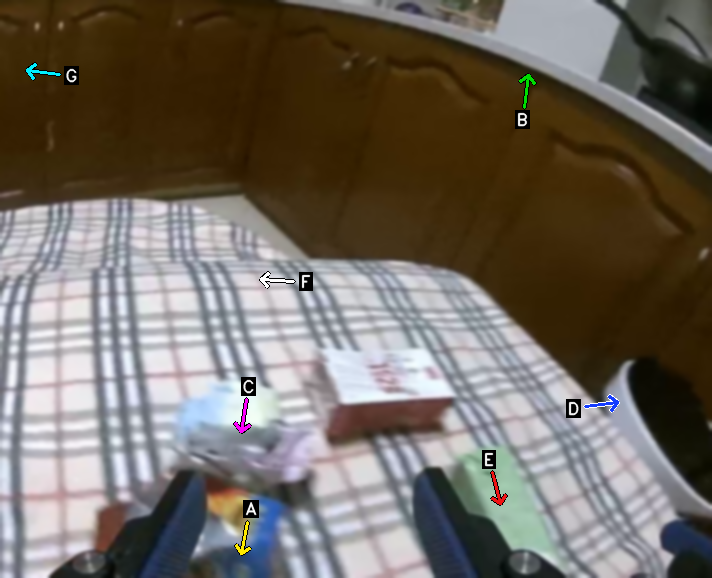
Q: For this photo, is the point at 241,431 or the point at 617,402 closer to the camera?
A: the point at 241,431
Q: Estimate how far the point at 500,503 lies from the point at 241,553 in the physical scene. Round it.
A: 13cm
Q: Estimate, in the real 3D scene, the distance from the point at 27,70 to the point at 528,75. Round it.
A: 120cm
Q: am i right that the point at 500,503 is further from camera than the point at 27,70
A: no
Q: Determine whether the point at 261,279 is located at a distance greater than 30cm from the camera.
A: yes
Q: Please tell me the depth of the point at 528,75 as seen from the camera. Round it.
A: 74cm
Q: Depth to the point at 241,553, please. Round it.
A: 15cm
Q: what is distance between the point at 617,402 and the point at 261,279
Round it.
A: 34cm
